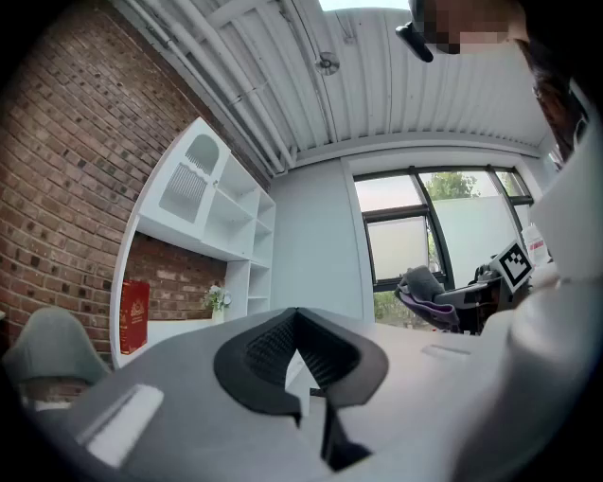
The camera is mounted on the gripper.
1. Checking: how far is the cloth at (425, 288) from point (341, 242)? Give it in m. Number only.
1.21
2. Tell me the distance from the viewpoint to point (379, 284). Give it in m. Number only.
1.47
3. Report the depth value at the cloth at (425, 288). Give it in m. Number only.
0.20
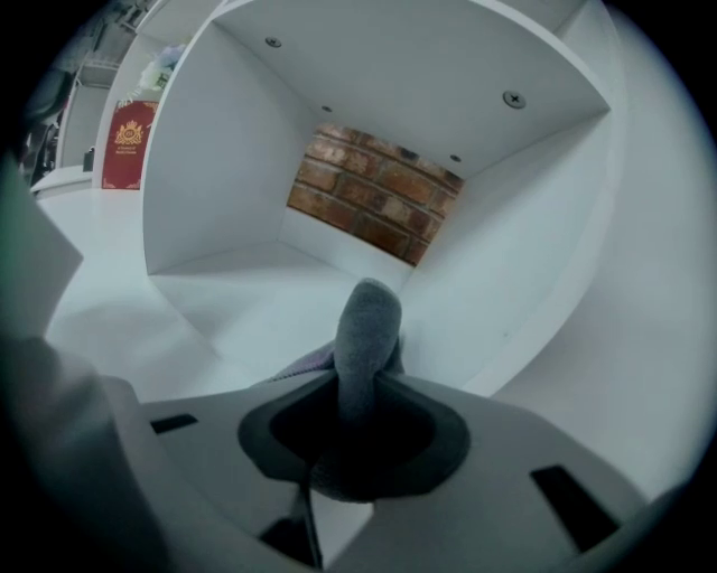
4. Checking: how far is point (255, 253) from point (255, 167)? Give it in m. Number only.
0.12
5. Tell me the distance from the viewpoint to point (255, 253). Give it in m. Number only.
0.23
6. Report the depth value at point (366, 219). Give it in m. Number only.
0.34
